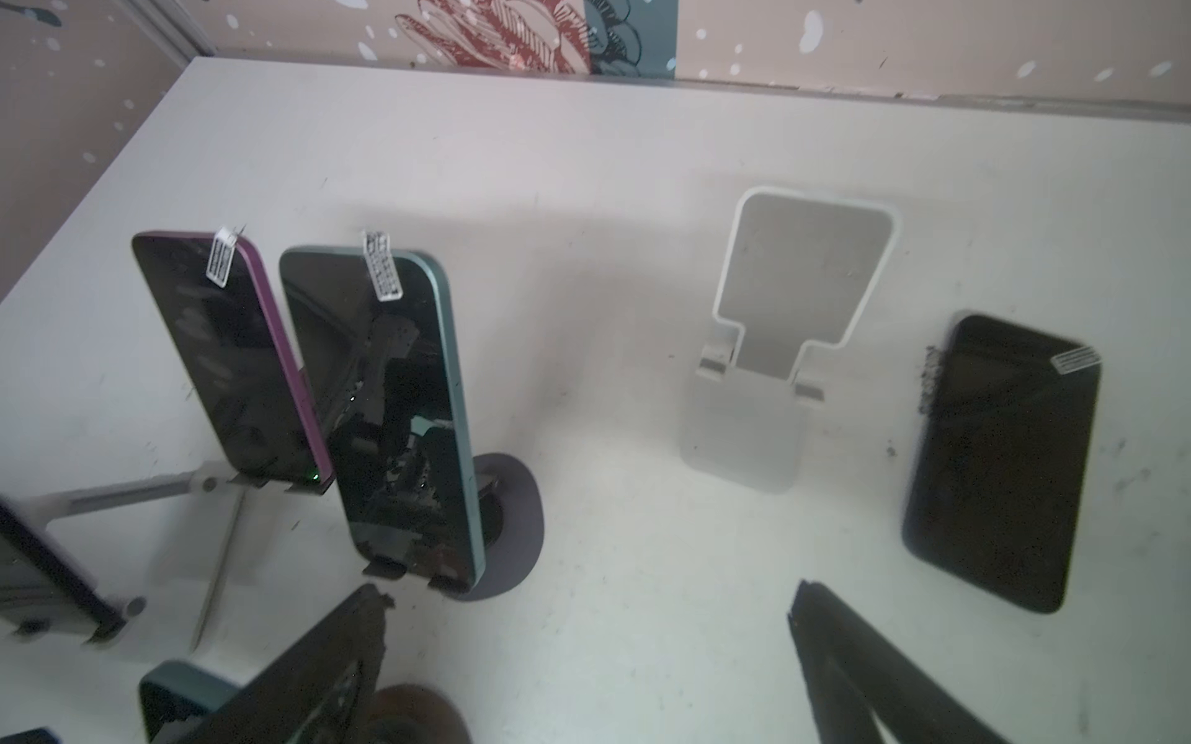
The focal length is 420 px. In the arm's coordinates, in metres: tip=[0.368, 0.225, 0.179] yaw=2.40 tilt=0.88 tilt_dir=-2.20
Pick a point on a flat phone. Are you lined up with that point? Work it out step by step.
Flat phone: pixel (1005, 464)
Where the gripper would land, going straight down: (632, 580)
Offset right in the image: about 0.211 m
Offset up in the image: about 0.059 m
Image right, in the arm's axes = (cos(yaw), sin(yaw)) = (cos(2.40), sin(2.40)) = (-0.737, 0.675)
Image up, in the arm's axes = (-sin(yaw), cos(yaw)) = (-0.675, -0.737)
Move = offset right * image right + offset up * image up = 0.211 * (-0.737, 0.675) + 0.059 * (-0.675, -0.737) = (-0.195, 0.099) m
New position = tip + move = (0.368, 0.225) + (-0.195, 0.099) = (0.173, 0.324) m
Length of the move = sqrt((-0.195)^2 + 0.099^2) = 0.219 m
Lined up (within 0.02 m)? 0.219 >= 0.02, so no
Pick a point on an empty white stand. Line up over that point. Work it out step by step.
Empty white stand: pixel (796, 290)
Where the gripper would land, going straight down: (632, 580)
Offset right in the image: about 0.085 m
Offset up in the image: about 0.120 m
Image right, in the arm's axes = (cos(yaw), sin(yaw)) = (cos(2.40), sin(2.40)) = (-0.737, 0.675)
Image up, in the arm's axes = (-sin(yaw), cos(yaw)) = (-0.675, -0.737)
Move = offset right * image right + offset up * image up = 0.085 * (-0.737, 0.675) + 0.120 * (-0.675, -0.737) = (-0.144, -0.031) m
New position = tip + move = (0.368, 0.225) + (-0.144, -0.031) = (0.224, 0.194) m
Length of the move = sqrt((-0.144)^2 + (-0.031)^2) = 0.147 m
Already lined up (within 0.02 m)? 0.147 >= 0.02, so no
